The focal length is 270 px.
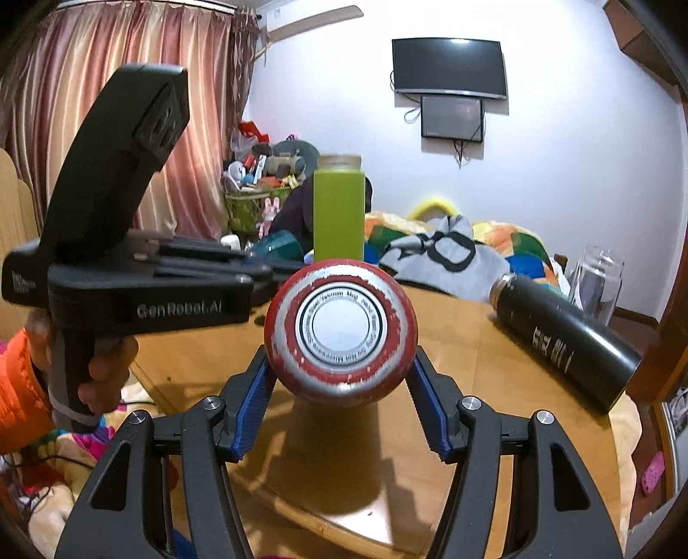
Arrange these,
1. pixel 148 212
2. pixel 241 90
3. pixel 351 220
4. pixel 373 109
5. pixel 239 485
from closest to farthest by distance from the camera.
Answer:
pixel 239 485 → pixel 351 220 → pixel 148 212 → pixel 373 109 → pixel 241 90

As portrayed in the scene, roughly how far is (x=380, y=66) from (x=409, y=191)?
96.4cm

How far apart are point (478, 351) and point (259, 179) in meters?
1.895

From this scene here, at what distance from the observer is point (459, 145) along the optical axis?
1.398 meters

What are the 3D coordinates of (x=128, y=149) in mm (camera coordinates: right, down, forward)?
(-71, -47, 61)

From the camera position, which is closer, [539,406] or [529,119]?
[539,406]

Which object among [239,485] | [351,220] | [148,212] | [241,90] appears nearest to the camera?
[239,485]

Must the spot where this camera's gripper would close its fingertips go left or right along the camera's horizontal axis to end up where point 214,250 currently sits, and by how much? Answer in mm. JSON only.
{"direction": "left", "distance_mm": 73}

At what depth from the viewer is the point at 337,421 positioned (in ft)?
0.554

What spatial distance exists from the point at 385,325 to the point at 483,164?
1.756 metres

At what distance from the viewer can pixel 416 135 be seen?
59.37 inches

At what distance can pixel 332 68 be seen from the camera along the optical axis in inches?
59.41

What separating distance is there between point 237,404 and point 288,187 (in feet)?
6.101

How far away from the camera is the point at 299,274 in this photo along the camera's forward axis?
10.1cm

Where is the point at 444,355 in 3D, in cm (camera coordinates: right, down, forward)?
(10.3, 6.7, 23.5)

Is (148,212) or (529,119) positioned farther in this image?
(148,212)

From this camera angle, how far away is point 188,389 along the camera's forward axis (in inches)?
7.36

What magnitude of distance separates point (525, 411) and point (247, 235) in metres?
1.993

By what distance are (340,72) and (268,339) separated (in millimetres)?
2130

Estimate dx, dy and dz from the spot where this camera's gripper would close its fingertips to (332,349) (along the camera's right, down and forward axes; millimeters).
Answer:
(-3, -15, -40)

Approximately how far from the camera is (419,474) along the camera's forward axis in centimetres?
12.6

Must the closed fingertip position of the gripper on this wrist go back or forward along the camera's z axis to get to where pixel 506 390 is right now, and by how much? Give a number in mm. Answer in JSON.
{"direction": "forward", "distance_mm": 54}

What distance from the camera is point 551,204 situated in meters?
1.231

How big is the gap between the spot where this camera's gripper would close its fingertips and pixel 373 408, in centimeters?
7.8

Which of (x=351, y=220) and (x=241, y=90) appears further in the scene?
(x=241, y=90)

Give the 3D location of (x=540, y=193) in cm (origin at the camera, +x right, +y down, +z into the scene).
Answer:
(128.7, -58.4, 124.5)

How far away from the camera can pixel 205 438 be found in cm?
5.8
